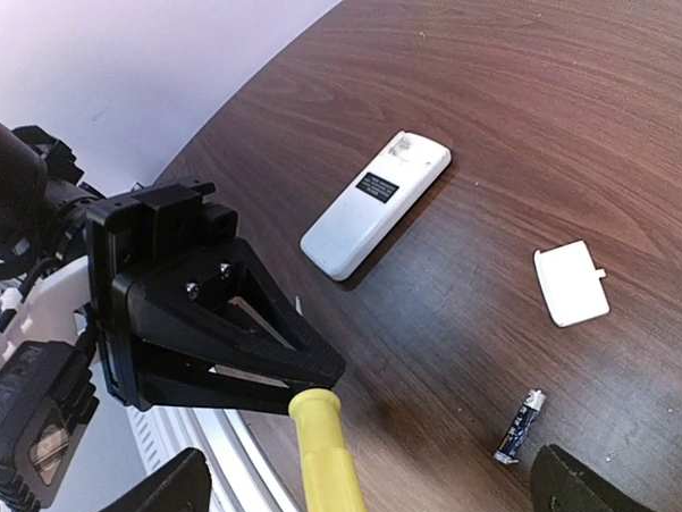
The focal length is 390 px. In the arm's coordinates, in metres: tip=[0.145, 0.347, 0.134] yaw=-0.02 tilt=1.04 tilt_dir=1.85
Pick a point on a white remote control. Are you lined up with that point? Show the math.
White remote control: pixel (377, 204)
Spot straight below the gripper: (475, 474)
Gap right in the picture: about -0.042 m
Gap up in the picture: about 0.187 m
Picture right, in the arm's axes = (cos(yaw), sin(yaw)) = (cos(-0.02), sin(-0.02)) = (1.000, -0.020)
Picture up, in the arm's axes = (-sin(yaw), cos(yaw)) = (0.020, 1.000)
Move = gap right * picture right + gap up * picture up = -0.042 * (1.000, -0.020) + 0.187 * (0.020, 1.000) = (-0.038, 0.188) m
Goal = tip + move = (0.145, 0.347) + (-0.038, 0.188) = (0.107, 0.535) m
Distance to move = sqrt((-0.038)^2 + 0.188^2) = 0.192 m
Lined up (within 0.02 m)? 0.192 >= 0.02, so no
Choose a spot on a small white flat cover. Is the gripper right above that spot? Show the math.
Small white flat cover: pixel (572, 283)
Spot straight below the gripper: (475, 474)
Gap right in the picture: about 0.073 m
Gap up in the picture: about 0.097 m
Picture right, in the arm's axes = (cos(yaw), sin(yaw)) = (cos(-0.02), sin(-0.02)) = (1.000, -0.020)
Picture up, in the arm's axes = (-sin(yaw), cos(yaw)) = (0.020, 1.000)
Move = gap right * picture right + gap up * picture up = 0.073 * (1.000, -0.020) + 0.097 * (0.020, 1.000) = (0.075, 0.096) m
Goal = tip + move = (0.145, 0.347) + (0.075, 0.096) = (0.220, 0.443) m
Distance to move = sqrt(0.075^2 + 0.096^2) = 0.122 m
Lined up (within 0.02 m)? 0.122 >= 0.02, so no
